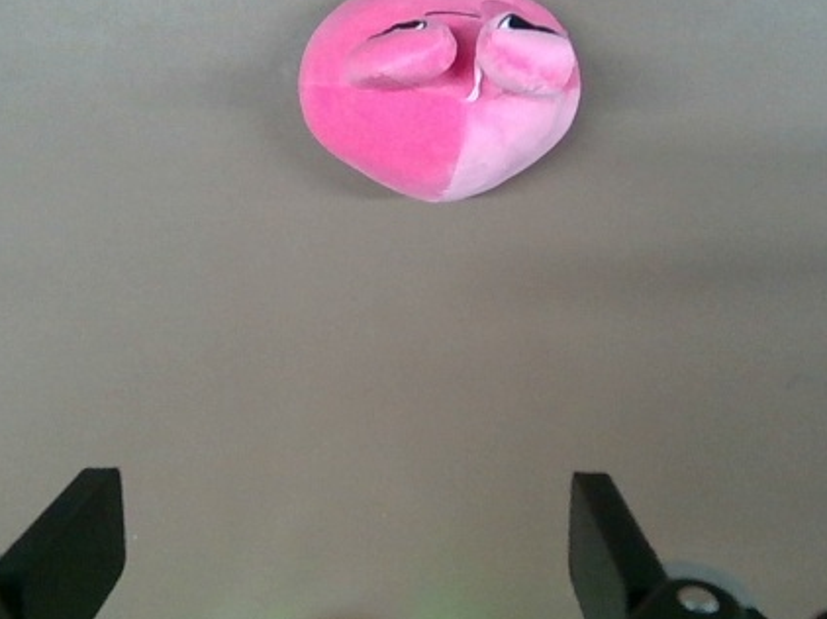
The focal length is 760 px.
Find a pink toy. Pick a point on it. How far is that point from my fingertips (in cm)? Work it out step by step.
Where the fingertips would meet: pixel (348, 520), depth ≈ 16.4 cm
Pink toy: pixel (439, 83), depth ≈ 44.4 cm
Forward = object depth - fingertip depth = 44.4 - 16.4 = 28.0 cm
Right of the fingertips ≈ 3.6 cm
Down from the fingertips ≈ -15.0 cm
Straight-line distance = sqrt(forward^2 + right^2 + down^2) = sqrt(28.0^2 + 3.6^2 + (-15.0)^2) = 32.0 cm
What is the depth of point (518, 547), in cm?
68.0
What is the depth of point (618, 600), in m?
0.116
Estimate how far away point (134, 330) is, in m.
0.646
